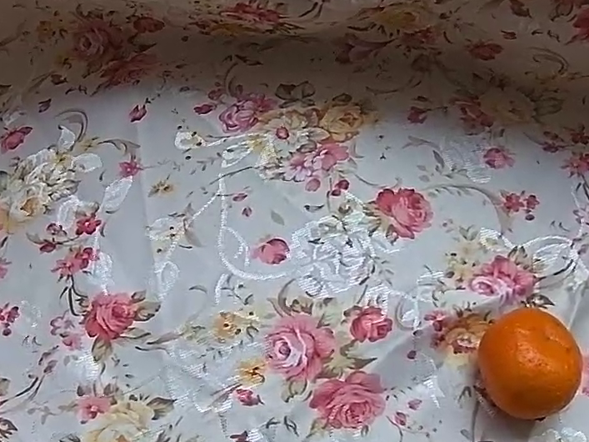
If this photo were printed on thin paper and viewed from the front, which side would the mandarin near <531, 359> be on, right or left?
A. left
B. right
B.
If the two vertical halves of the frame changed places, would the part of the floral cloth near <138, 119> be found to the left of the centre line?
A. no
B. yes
A.
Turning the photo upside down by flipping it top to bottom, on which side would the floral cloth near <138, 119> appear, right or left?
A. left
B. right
A.
